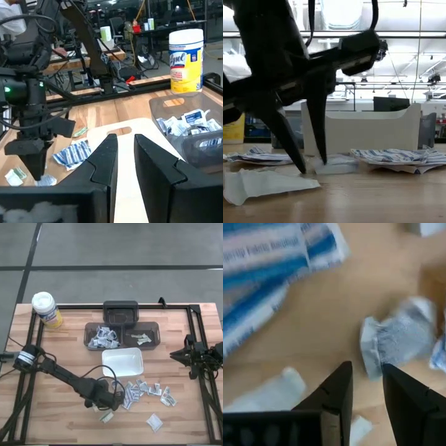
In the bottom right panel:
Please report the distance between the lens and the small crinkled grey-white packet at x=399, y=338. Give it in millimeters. 105 mm
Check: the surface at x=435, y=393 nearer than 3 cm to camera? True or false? False
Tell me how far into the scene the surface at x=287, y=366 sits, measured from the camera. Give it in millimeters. 101 mm
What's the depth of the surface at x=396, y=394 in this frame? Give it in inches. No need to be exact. 3 in
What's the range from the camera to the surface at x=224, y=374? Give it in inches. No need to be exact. 4 in
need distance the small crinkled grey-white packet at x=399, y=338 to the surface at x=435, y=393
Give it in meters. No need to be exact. 0.04 m
